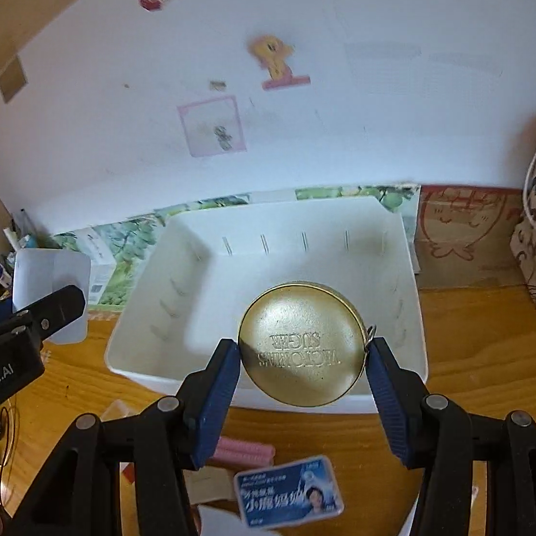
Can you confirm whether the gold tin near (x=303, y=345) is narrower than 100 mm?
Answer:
Yes.
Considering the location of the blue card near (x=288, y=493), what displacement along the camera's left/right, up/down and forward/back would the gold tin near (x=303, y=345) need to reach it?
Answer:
Left by 13 mm, then down by 162 mm, then forward by 90 mm.
